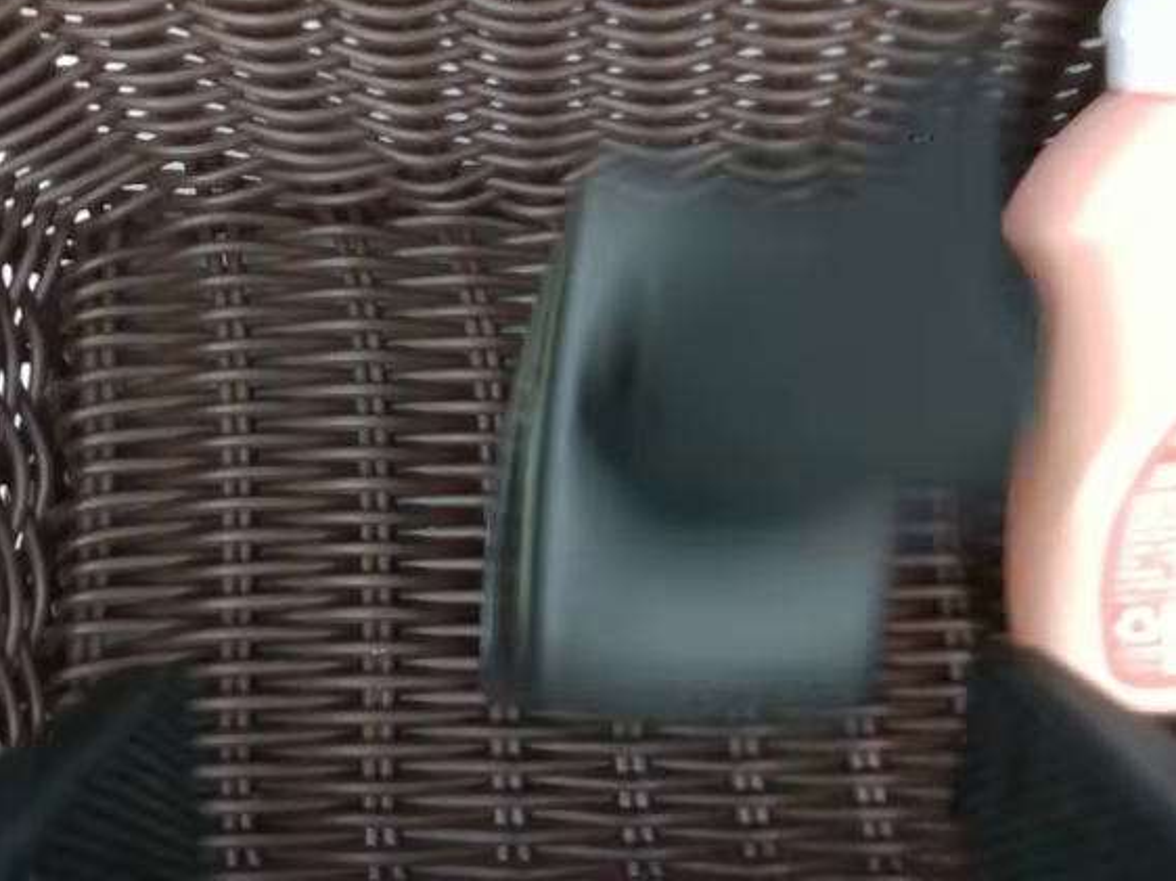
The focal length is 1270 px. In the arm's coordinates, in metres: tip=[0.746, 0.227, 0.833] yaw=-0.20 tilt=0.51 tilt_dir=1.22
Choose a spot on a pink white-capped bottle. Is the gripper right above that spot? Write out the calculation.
Pink white-capped bottle: at (1107, 402)
Where the gripper would land: (514, 618)
Offset right in the image ≈ 0.075 m
Offset up in the image ≈ 0.032 m
Image right, in the arm's axes = (cos(yaw), sin(yaw)) = (cos(-0.20), sin(-0.20)) = (0.980, -0.199)
Image up, in the arm's axes = (-sin(yaw), cos(yaw)) = (0.199, 0.980)
Move = offset right × image right + offset up × image up = 0.075 × (0.980, -0.199) + 0.032 × (0.199, 0.980) = (0.080, 0.016) m
Goal = tip + move = (0.746, 0.227) + (0.080, 0.016) = (0.826, 0.243) m
Length of the move = √(0.080² + 0.016²) = 0.082 m
Lined up (within 0.02 m)? 0.082 ≥ 0.02, so no
